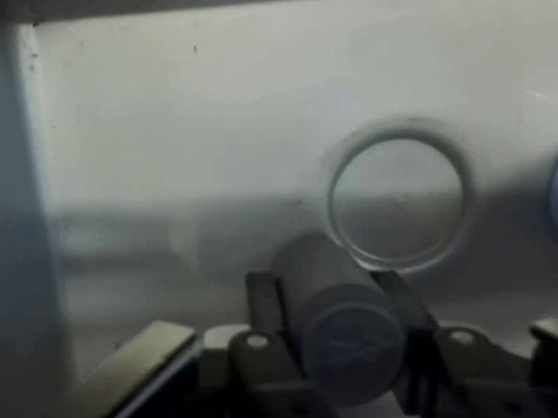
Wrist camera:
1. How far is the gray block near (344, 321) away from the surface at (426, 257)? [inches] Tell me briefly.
The gray block near (344, 321) and the surface at (426, 257) are 2.6 in apart.
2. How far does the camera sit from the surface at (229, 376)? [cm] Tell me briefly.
The range from the camera to the surface at (229, 376) is 12.0 cm.
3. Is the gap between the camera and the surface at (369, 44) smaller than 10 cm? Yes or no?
No.
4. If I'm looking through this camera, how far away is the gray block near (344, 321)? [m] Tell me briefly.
The z-distance from the camera to the gray block near (344, 321) is 0.133 m.
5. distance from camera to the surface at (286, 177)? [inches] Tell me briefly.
The depth of the surface at (286, 177) is 7.2 in.
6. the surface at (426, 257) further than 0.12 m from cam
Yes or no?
Yes.
